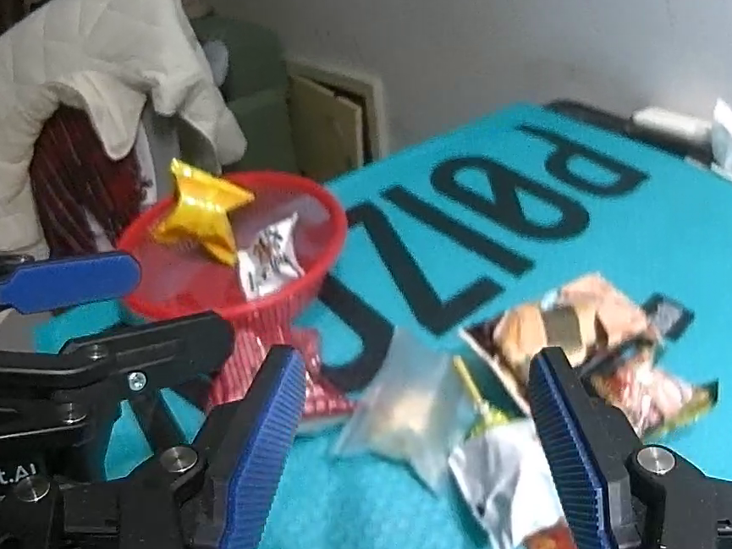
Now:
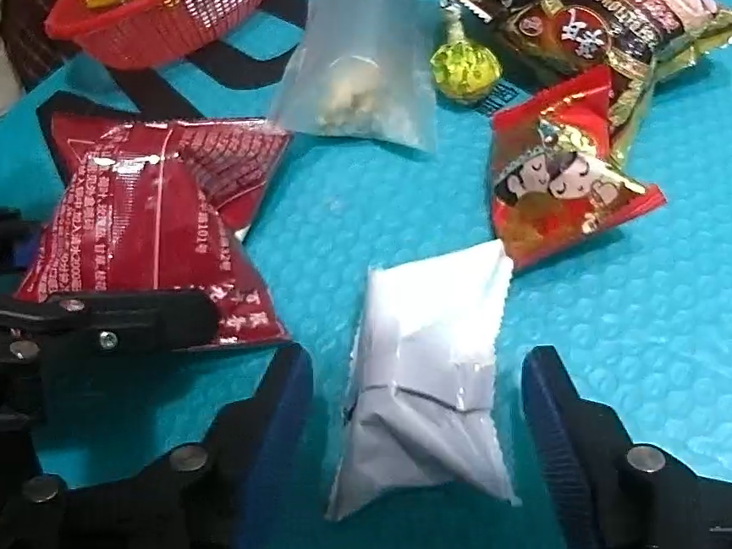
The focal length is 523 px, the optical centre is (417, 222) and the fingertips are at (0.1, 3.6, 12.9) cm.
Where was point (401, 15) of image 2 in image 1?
[452, 392]
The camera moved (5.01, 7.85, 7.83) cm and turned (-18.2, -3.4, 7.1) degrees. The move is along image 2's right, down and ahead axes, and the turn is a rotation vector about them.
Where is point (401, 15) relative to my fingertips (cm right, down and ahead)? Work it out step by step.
In image 1: (452, 392)
Lens distortion: too large to triangulate
Estimated depth ≈ 20.8 cm
Right of the camera ≈ -0.7 cm
Down from the camera ≈ -8.7 cm
From the fingertips = (right, down, depth) - fingertips = (-0.7, -8.7, 20.8) - (0.1, 3.6, 12.9) = (-0.8, -12.3, 7.9) cm
If I closed now, would that point be between the fingertips? no
